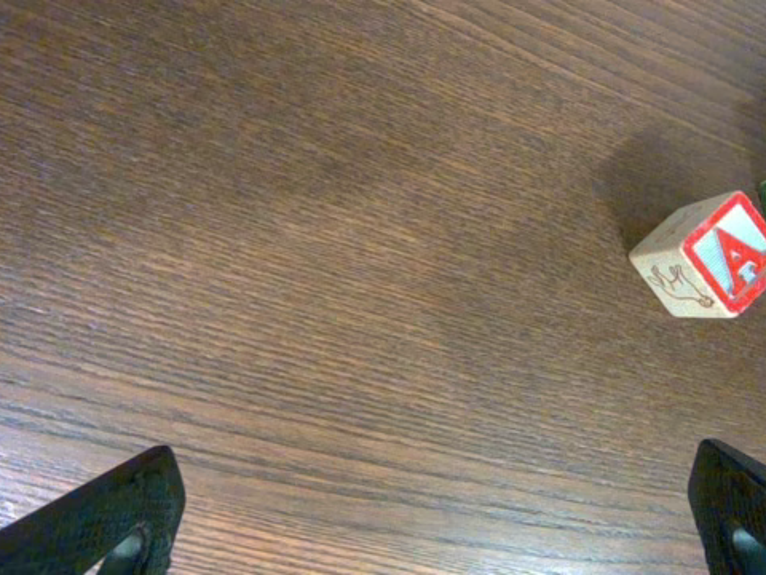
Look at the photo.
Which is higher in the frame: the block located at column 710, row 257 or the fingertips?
The block located at column 710, row 257.
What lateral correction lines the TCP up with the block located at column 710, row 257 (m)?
Right: 0.085 m.
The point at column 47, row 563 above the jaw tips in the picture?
No.
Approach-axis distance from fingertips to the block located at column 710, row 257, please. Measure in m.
0.078 m.
